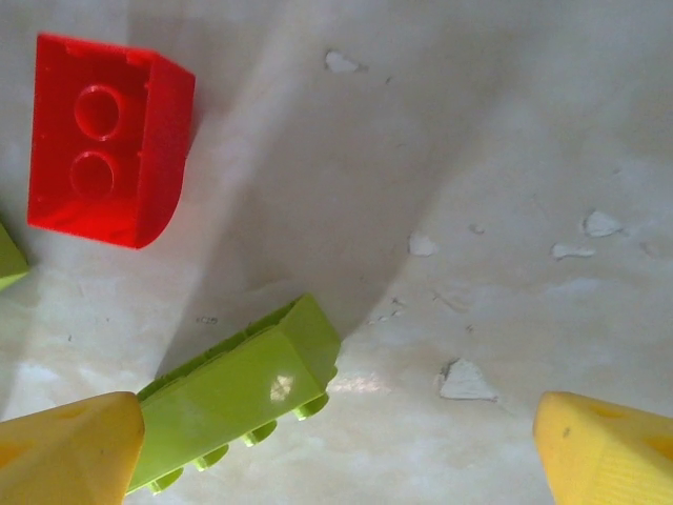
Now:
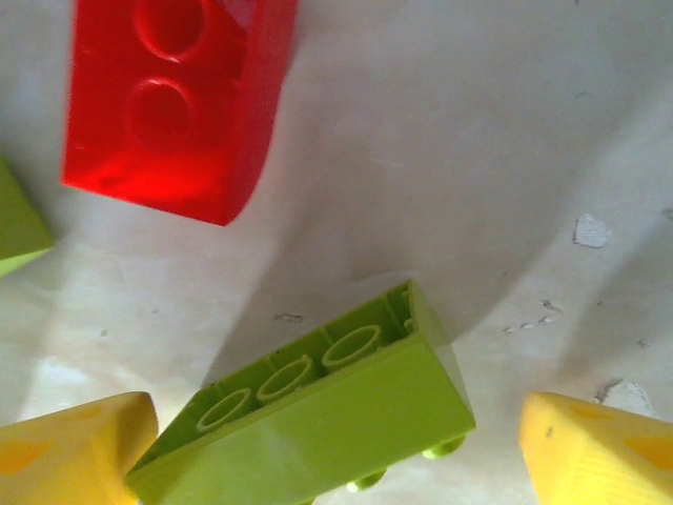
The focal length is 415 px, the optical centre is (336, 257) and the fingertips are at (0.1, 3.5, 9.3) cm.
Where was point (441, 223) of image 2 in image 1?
[311, 243]
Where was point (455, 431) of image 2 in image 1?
[310, 395]
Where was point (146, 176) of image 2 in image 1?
[87, 217]
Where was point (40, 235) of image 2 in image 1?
[18, 262]
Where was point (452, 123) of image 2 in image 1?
[313, 169]
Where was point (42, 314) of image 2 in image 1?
[23, 326]
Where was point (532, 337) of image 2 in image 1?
[388, 327]
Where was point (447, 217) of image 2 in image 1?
[315, 238]
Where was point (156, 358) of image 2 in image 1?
[109, 357]
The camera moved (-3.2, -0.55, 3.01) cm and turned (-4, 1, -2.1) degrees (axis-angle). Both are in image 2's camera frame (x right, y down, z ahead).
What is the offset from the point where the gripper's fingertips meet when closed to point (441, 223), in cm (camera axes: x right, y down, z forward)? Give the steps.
Match in image 1: (311, 243)
Lens distortion: small
Corrected for the turn = (311, 243) rotated by (4, -1, 2.1) degrees = (305, 213)
Parallax in x = 305 - 441 = -136 px
Pixels from centre = 305 - 336 = -31 px
Depth = (focal length * move right - pixels from centre * move ahead) / parallax = (415 * (-3.2) - (-31) * 3.01) / (-136) = (-1328 - (-93.31)) / (-136) = -1234.69 / (-136) = 9.1 cm
Right of the camera = (x - centre x) * depth / focal length = (441 - 336) * 9.1 / 415 = 2.3 cm
Down from the camera = (y - centre y) * depth / focal length = (223 - 257) * 9.1 / 415 = -0.7 cm
From the fingertips = (right, down, depth) - fingertips = (2.3, -0.7, 9.1) - (0.1, 3.5, 9.3) = (2.2, -4.2, -0.2) cm
If I closed now, would that point be between the fingertips? no
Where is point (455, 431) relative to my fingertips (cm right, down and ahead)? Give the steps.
Match in image 1: (310, 395)
Lens distortion: small
Corrected for the turn = (310, 395) rotated by (4, -1, 2.1) degrees = (299, 363)
Parallax in x = 299 - 455 = -156 px
Pixels from centre = 299 - 336 = -37 px
Depth = (focal length * move right - pixels from centre * move ahead) / parallax = (415 * (-3.2) - (-37) * 3.01) / (-156) = (-1328 - (-111.37)) / (-156) = -1216.63 / (-156) = 7.8 cm
Right of the camera = (x - centre x) * depth / focal length = (455 - 336) * 7.8 / 415 = 2.2 cm
Down from the camera = (y - centre y) * depth / focal length = (431 - 257) * 7.8 / 415 = 3.3 cm
From the fingertips = (right, down, depth) - fingertips = (2.2, 3.3, 7.8) - (0.1, 3.5, 9.3) = (2.1, -0.2, -1.5) cm
If I closed now, would that point be between the fingertips? maybe
